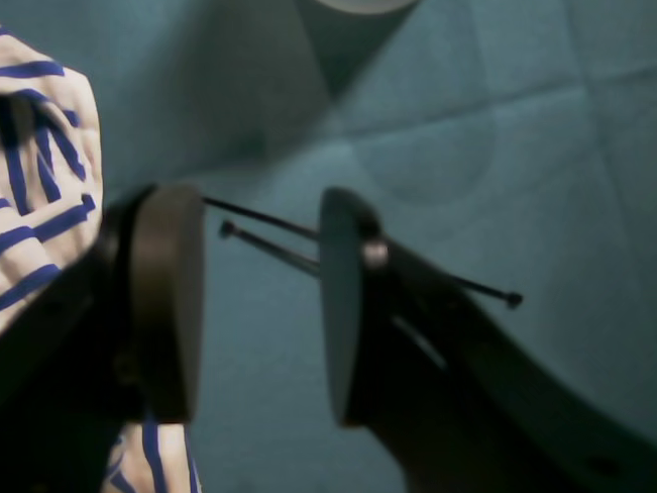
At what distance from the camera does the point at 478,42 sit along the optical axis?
0.845 ft

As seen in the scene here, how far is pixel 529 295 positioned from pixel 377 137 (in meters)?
0.093

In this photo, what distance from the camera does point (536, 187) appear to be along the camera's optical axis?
0.838 feet

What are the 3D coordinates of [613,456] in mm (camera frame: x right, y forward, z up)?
(28, 60, -21)

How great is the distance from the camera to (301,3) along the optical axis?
0.795ft

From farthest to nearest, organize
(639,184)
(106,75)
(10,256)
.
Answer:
(639,184) → (106,75) → (10,256)

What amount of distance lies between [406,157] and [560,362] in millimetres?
109

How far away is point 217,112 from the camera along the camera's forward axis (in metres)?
0.228

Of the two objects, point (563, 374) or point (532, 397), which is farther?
point (563, 374)

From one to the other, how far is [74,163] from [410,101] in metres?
0.143

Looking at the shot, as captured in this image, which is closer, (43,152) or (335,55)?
(43,152)

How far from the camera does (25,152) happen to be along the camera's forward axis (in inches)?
7.81

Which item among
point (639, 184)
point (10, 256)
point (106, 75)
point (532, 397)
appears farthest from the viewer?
point (639, 184)

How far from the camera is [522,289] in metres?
0.249

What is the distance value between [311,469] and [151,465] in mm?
65

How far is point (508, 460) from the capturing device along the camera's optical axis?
0.063 meters

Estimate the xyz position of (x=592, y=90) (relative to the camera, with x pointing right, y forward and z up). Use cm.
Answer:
(11.7, 26.7, 7.0)

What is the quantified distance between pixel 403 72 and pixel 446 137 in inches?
1.35

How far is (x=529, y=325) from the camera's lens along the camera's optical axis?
24.7 cm

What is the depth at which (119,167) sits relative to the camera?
21.7 cm

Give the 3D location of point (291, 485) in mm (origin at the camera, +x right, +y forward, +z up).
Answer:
(-15, 219, -95)

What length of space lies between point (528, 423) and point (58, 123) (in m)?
0.196

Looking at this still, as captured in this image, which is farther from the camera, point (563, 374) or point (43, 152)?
point (563, 374)
